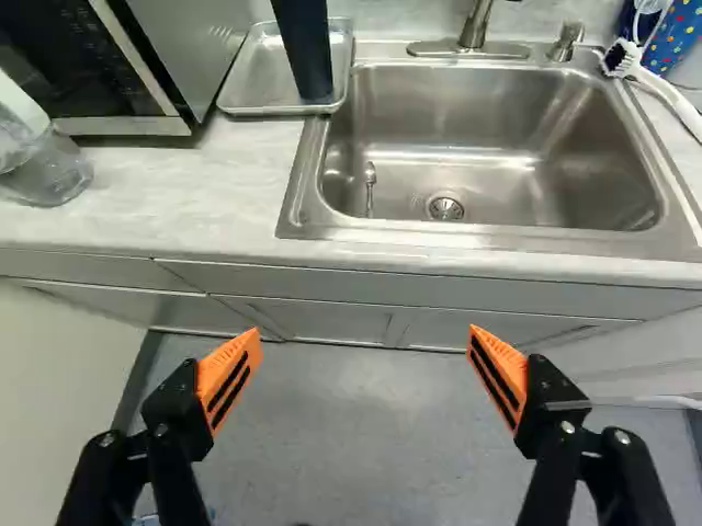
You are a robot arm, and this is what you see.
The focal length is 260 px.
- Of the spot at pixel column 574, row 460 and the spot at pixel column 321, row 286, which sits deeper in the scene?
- the spot at pixel column 321, row 286
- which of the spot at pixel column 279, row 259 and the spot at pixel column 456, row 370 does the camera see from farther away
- the spot at pixel column 456, row 370
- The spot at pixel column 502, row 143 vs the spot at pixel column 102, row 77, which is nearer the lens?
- the spot at pixel column 102, row 77
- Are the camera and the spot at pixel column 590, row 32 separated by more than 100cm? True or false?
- false
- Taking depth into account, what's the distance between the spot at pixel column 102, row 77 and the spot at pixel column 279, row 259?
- approx. 33.5cm
